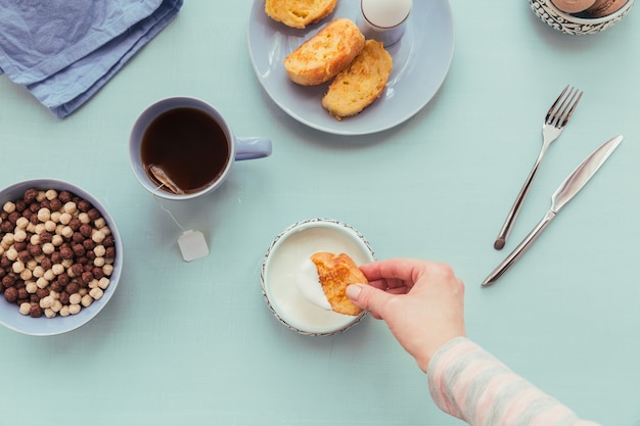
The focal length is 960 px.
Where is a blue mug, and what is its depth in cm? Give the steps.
Position in the image: (181, 152)
Edge pixels: (129, 147), (271, 148)
Size in the image = √((271 - 129)² + (148 - 147)²) = 142 px
Physical size ≈ 14.1 cm
Distance = focal length · physical size / size in the image = 960 · 14.1 / 142 = 95.3 cm
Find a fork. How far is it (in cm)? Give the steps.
Position in the image: (547, 138)
Edge pixels: (496, 248), (572, 87)
Size in the image = √((572 - 496)² + (248 - 87)²) = 178 px
Physical size ≈ 19.1 cm
Distance = focal length · physical size / size in the image = 960 · 19.1 / 178 = 103.0 cm
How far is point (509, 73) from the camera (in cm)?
103.8
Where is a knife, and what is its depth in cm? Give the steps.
Position in the image: (558, 202)
Edge pixels: (486, 286), (616, 136)
Size in the image = √((616 - 486)² + (286 - 136)²) = 198 px
Physical size ≈ 21.3 cm
Distance = focal length · physical size / size in the image = 960 · 21.3 / 198 = 103.3 cm
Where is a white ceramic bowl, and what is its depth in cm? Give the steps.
Position in the image: (291, 262)
Edge pixels: (291, 329), (325, 219)
Size in the image = √((325 - 291)² + (329 - 219)²) = 115 px
Physical size ≈ 11.9 cm
Distance = focal length · physical size / size in the image = 960 · 11.9 / 115 = 99.3 cm
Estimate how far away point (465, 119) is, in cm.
103.1
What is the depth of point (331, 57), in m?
0.98
